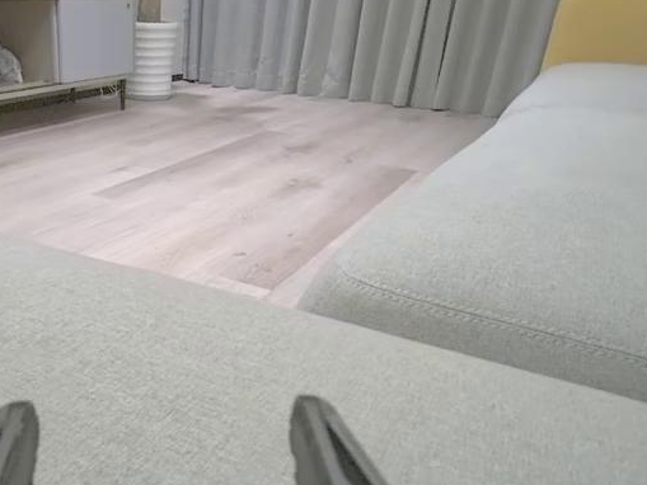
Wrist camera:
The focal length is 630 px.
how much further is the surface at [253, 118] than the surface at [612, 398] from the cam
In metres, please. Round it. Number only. 2.7
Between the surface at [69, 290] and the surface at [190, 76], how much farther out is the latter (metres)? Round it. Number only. 3.6
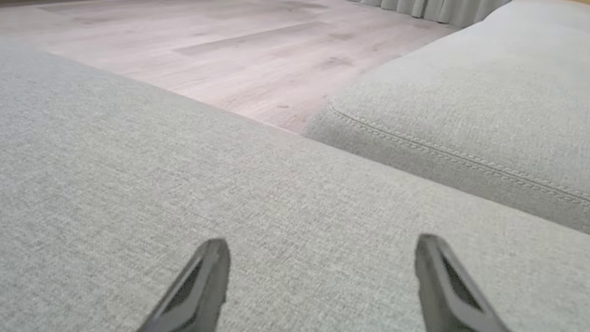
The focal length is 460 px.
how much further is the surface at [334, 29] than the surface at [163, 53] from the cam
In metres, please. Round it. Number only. 0.8
